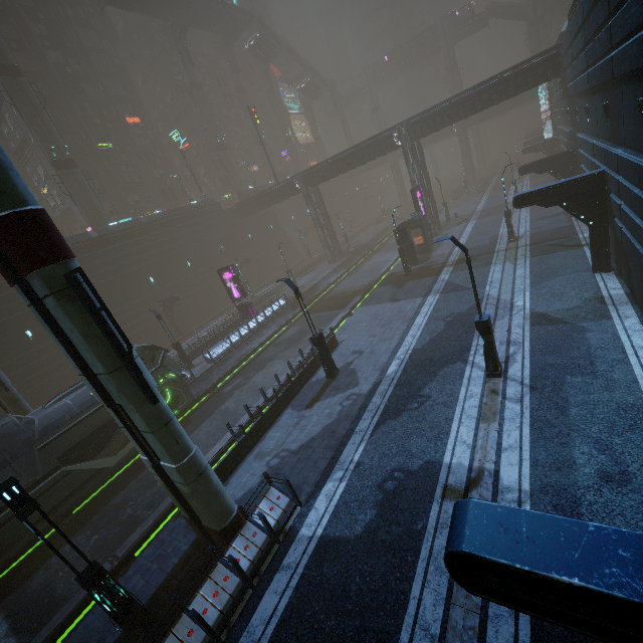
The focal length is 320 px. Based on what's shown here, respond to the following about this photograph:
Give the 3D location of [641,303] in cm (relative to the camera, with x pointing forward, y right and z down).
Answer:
(1229, 1223, -67)

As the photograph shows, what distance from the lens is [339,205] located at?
239ft

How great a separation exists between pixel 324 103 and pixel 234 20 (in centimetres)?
2932

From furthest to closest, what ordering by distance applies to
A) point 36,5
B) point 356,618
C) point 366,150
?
point 36,5
point 366,150
point 356,618

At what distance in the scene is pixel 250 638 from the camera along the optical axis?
7473mm

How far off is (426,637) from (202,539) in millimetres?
7163

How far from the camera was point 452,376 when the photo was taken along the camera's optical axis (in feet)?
43.5

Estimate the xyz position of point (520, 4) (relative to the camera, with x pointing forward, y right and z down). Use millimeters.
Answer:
(56281, 34912, -55490)

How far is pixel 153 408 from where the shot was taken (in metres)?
7.91

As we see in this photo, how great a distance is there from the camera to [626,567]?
2.51 metres

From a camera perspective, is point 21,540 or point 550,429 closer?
point 550,429

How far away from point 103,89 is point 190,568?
59027mm

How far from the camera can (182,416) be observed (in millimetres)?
21109

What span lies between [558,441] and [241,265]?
136 ft

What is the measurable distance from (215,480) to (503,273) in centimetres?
1995

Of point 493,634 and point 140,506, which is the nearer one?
point 493,634

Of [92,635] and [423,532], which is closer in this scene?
[423,532]

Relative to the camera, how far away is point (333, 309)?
3005 cm

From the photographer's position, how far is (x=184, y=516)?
10.1 m

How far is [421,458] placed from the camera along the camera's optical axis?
33.4ft

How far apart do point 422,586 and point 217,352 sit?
2231cm

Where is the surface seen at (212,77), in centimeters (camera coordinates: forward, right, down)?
(6175, -2094, -4679)

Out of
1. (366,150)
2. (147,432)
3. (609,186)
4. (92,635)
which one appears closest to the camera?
(147,432)
